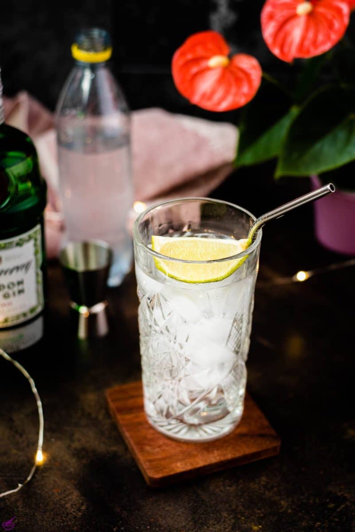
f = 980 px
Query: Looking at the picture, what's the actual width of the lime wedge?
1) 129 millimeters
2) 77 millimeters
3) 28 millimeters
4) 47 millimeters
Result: 3)
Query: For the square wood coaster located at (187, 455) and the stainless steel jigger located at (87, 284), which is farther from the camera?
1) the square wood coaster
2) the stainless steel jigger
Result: 2)
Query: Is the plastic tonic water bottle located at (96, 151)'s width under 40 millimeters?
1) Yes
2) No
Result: 2)
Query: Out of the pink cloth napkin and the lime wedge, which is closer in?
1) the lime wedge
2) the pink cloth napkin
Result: 1)
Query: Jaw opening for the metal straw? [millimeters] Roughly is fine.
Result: 5 millimeters
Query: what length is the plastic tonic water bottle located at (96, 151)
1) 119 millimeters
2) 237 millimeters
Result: 2)
